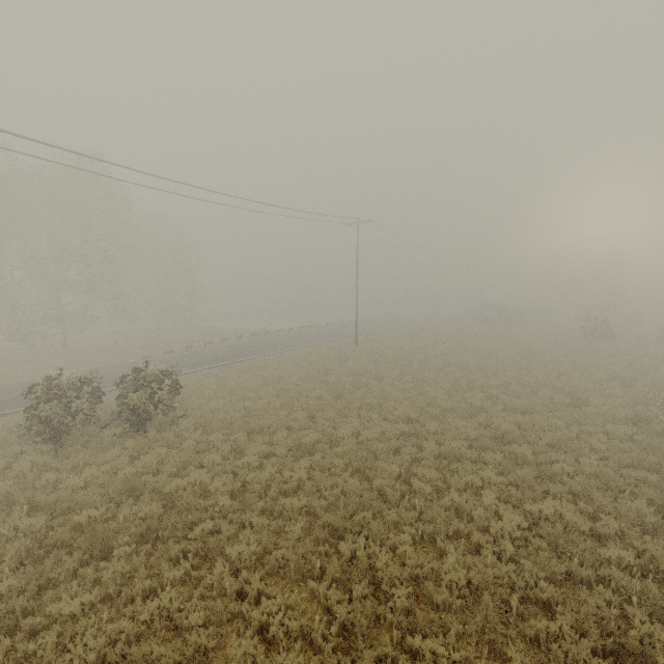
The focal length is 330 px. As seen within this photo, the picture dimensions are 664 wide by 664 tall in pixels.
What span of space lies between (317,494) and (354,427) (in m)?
4.75

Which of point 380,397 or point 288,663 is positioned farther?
point 380,397

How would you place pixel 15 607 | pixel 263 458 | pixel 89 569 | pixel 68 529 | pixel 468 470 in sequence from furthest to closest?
pixel 263 458 → pixel 468 470 → pixel 68 529 → pixel 89 569 → pixel 15 607

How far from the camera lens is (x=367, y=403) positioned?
16750 millimetres

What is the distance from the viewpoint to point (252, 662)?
16.9ft

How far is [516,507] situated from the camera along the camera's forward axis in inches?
354

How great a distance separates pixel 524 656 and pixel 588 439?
9597 mm

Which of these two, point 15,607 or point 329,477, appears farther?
point 329,477

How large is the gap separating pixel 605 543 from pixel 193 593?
27.7 ft

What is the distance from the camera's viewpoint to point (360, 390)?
17.8 meters

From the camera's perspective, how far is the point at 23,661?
205 inches

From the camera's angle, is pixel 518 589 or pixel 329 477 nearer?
pixel 518 589

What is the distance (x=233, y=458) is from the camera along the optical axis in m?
11.8

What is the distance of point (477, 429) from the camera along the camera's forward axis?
13273 mm

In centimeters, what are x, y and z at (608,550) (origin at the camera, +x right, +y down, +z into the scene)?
(577, 456, 693)

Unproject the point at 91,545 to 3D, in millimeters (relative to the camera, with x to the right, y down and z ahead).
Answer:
(-5479, 4864, 7574)

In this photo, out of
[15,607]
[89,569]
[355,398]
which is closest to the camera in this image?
[15,607]
